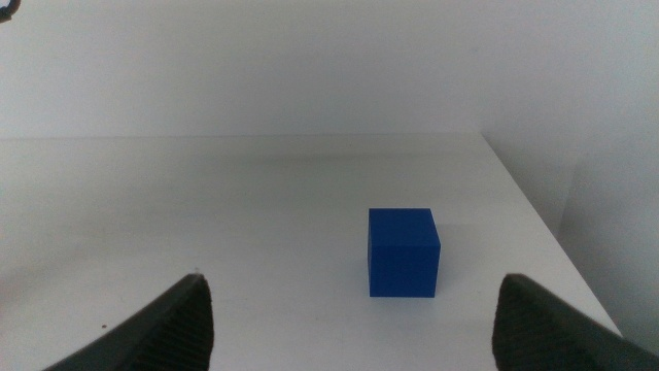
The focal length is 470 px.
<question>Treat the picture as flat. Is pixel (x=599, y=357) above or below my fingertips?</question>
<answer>below</answer>
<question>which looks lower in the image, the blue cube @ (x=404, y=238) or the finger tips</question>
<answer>the finger tips</answer>
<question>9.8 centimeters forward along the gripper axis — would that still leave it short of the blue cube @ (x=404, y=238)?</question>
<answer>yep</answer>
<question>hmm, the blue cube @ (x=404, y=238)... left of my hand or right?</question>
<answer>right</answer>
